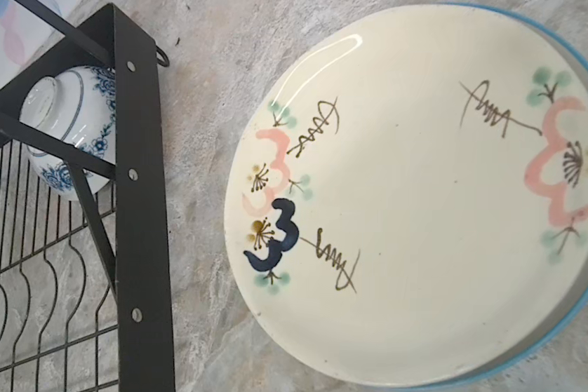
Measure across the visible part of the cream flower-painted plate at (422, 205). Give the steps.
Real span ≈ 19.4 cm
Edge pixels: (424, 5), (424, 385)
Span in the image = 385 - 5 = 380 px
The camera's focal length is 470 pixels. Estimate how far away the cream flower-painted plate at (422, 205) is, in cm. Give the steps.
Distance = focal length · real span / span in the image = 470 · 19.4 / 380 = 24.0 cm
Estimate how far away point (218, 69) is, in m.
0.40
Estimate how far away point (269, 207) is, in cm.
30.4
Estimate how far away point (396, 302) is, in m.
0.25
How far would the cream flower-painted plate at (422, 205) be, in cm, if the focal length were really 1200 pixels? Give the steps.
Distance = focal length · real span / span in the image = 1200 · 19.4 / 380 = 61.3 cm
